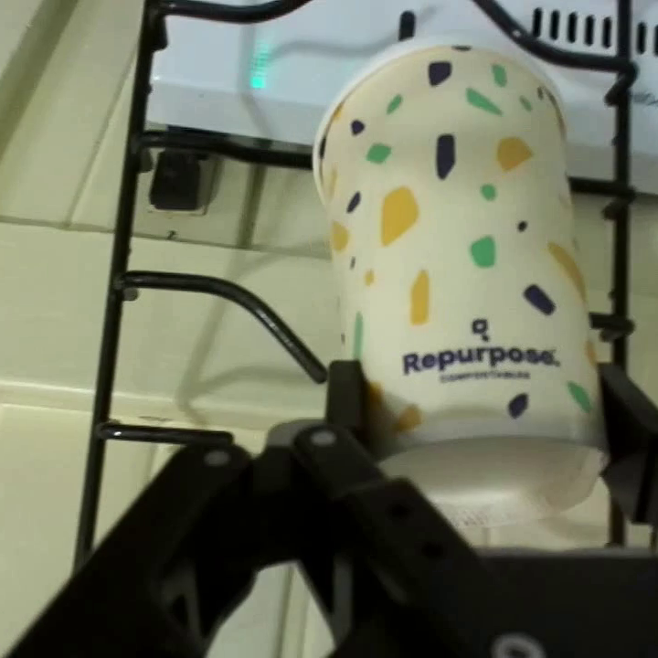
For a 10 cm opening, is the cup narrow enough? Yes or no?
Yes.

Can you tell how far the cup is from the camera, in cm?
16.9

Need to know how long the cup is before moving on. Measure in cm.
13.1

